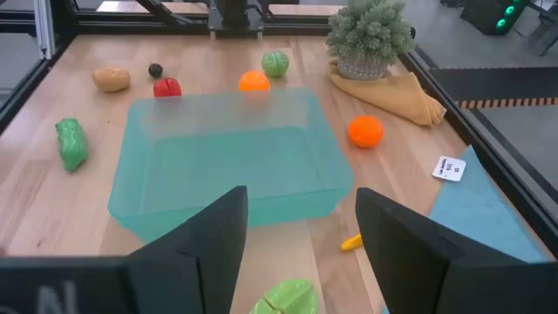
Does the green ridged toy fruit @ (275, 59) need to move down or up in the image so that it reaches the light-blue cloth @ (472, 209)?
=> down
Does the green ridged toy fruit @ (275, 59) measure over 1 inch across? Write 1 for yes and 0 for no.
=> 1
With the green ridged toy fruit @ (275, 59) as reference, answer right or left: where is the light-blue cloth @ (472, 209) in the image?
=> right
